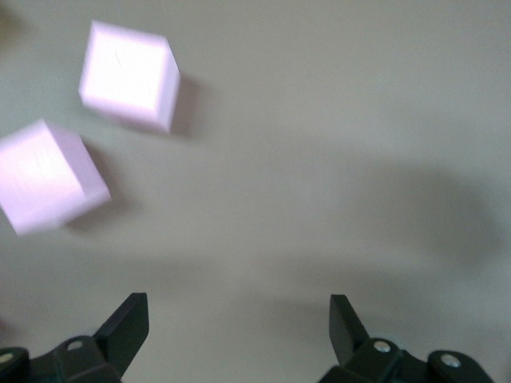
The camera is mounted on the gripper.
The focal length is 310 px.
The pink block at column 52, row 183 lies to the gripper's left.
Only counting the approach direction, the pink block at column 52, row 183 is forward of the fingertip plane by 8.0 centimetres.
